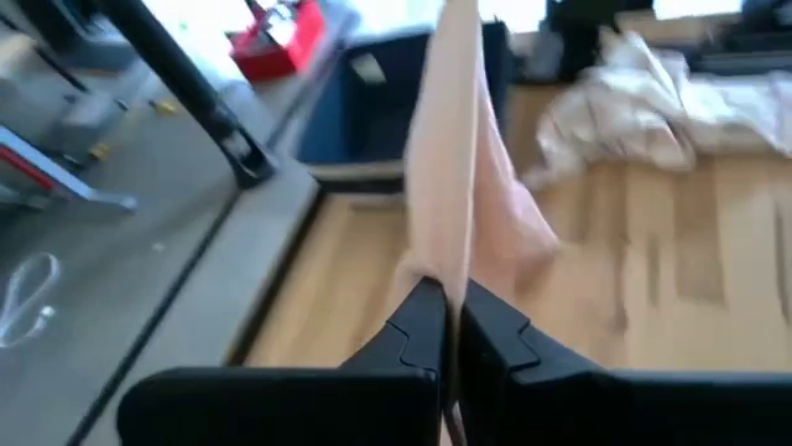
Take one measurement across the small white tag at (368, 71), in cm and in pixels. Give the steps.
Physical size ≈ 4.7 cm
Opposite edges: (360, 57), (375, 82)
Apparent size = √((375 − 360)² + (82 − 57)²) = 29 px
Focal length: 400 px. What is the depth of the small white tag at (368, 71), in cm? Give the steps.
Depth = focal length × physical size / apparent size = 400 × 4.7 / 29 = 64.8 cm
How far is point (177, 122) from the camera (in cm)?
257.4
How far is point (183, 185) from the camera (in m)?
2.15
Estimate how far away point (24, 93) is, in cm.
299.6
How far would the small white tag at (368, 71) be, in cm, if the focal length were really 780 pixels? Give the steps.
Depth = focal length × physical size / apparent size = 780 × 4.7 / 29 = 126.4 cm
